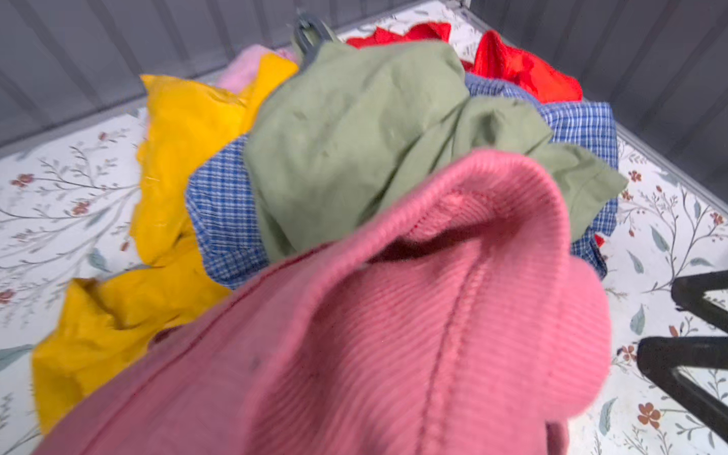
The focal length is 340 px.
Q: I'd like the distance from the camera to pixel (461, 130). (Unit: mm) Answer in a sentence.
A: The camera depth at pixel (461, 130) is 224 mm.
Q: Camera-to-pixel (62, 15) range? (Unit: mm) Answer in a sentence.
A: In camera coordinates, pixel (62, 15) has a depth of 393 mm.
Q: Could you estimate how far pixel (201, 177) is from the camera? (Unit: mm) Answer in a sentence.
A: As far as I can tell, pixel (201, 177) is 277 mm from the camera.
